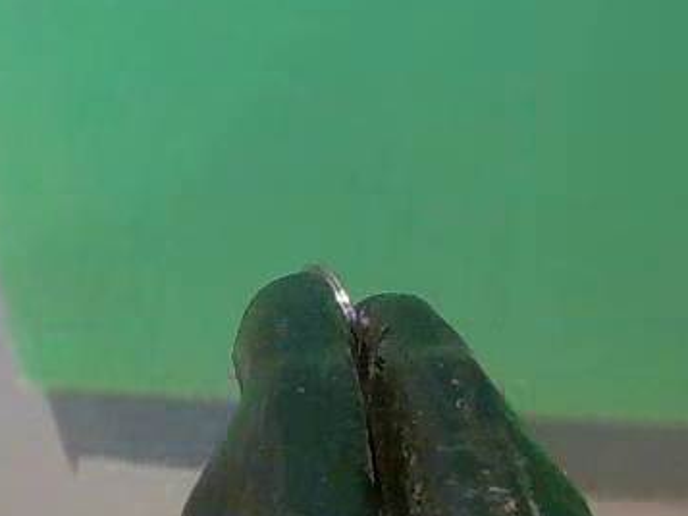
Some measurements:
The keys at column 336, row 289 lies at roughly 0.092 m from the camera.
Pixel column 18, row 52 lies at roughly 0.258 m from the camera.
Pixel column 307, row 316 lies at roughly 0.081 m from the camera.
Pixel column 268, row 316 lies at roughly 0.083 m from the camera.
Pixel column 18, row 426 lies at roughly 0.363 m from the camera.
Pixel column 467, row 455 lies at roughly 0.064 m from the camera.
